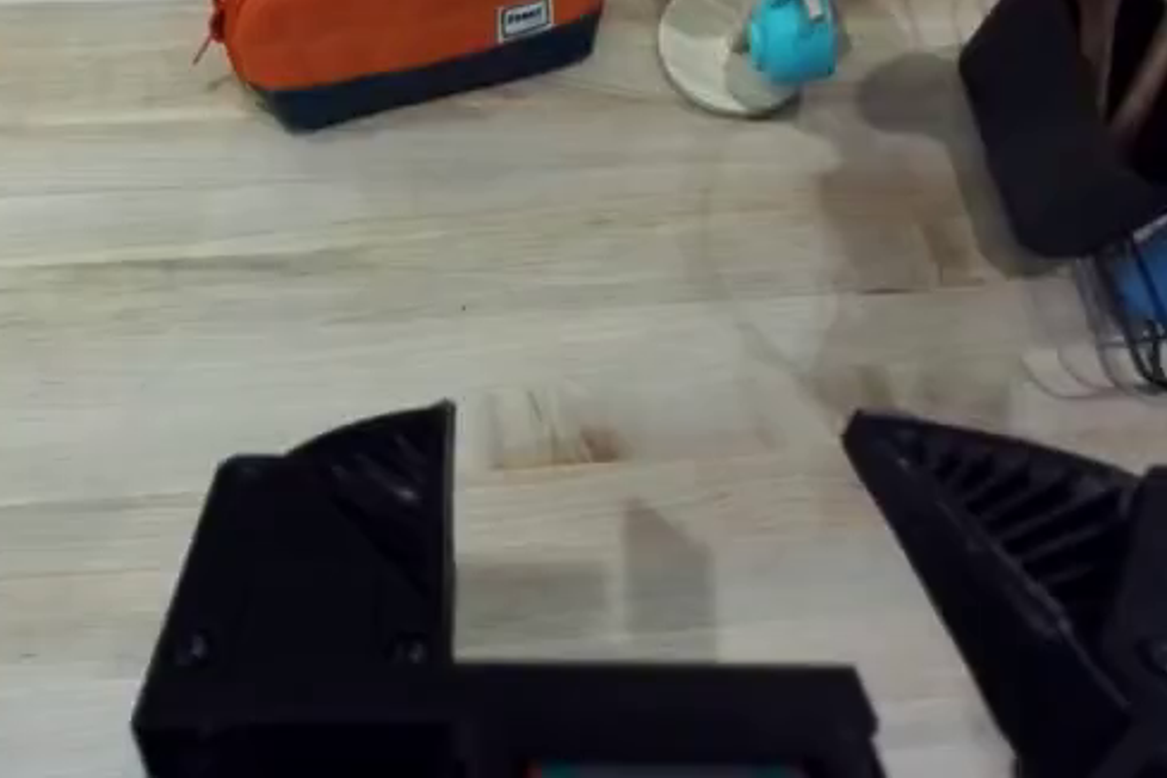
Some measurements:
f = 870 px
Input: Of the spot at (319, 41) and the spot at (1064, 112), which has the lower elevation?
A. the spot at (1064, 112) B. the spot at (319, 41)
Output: B
